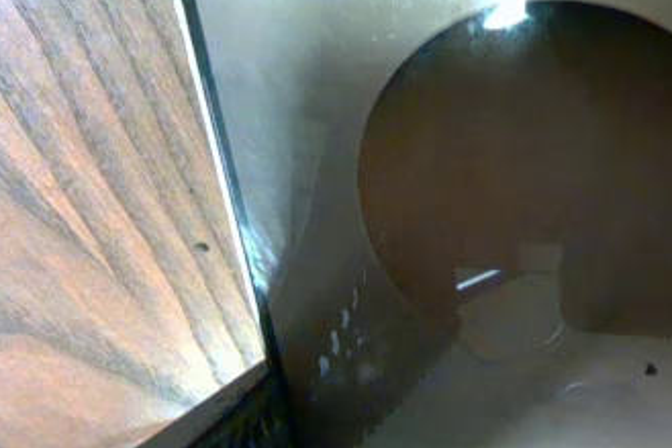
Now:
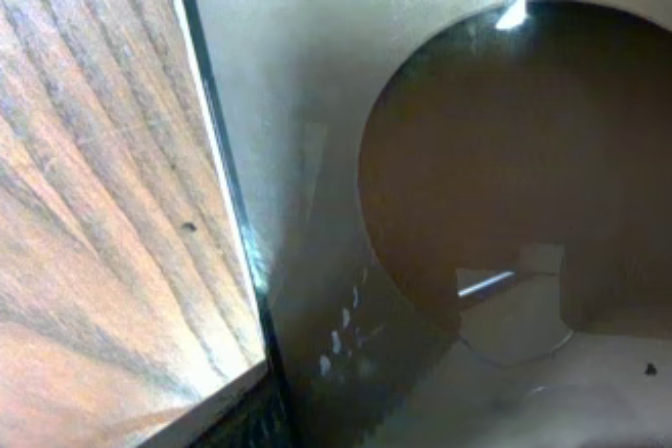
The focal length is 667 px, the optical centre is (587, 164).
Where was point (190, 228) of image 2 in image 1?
[204, 247]
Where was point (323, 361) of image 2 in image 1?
on the gripper
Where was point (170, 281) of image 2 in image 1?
[181, 298]
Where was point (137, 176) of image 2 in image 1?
[156, 199]
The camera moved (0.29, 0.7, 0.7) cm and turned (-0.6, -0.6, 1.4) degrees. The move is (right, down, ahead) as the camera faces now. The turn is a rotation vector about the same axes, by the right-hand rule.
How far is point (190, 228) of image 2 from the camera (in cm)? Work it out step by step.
In image 1: (204, 247)
Lens distortion: small
With the camera's turn undone = (204, 247) rotated by (0.6, 0.6, -1.4) degrees = (216, 249)
Shift in x = 216 - 190 = 26 px
Pixels from centre = 216 - 587 = -371 px
Depth = (focal length * move right - pixels from centre * move ahead) / shift = (667 * 0.29 - (-371) * 0.7) / 26 = (193.43 - (-259.7)) / 26 = 453.13 / 26 = 17.4 cm
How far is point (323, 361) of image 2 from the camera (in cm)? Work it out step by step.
In image 1: it moves with the camera, so can't triangulate
Estimated depth ≈ 9.0 cm
